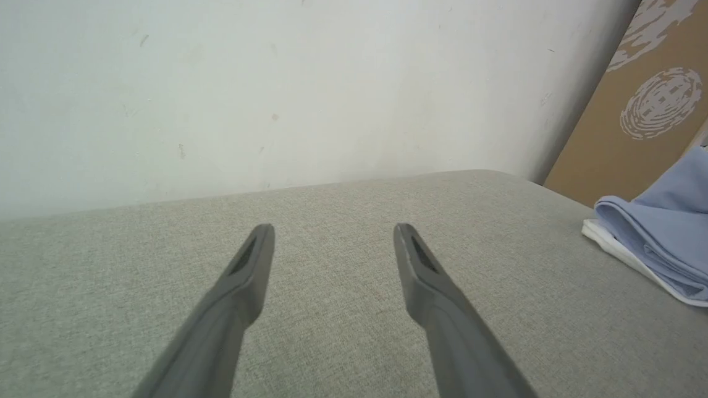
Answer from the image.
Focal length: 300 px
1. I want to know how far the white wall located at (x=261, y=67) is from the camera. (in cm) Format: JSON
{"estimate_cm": 38.6}
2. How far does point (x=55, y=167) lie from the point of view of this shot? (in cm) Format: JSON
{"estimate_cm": 32.4}
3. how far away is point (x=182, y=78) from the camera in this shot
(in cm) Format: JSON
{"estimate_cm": 34.7}
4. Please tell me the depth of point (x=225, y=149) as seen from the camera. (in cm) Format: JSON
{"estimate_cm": 42.0}
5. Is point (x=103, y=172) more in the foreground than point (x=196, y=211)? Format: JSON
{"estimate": false}
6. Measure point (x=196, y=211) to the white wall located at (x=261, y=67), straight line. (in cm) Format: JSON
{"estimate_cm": 22.6}
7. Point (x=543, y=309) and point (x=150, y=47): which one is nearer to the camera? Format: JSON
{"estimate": "point (x=543, y=309)"}
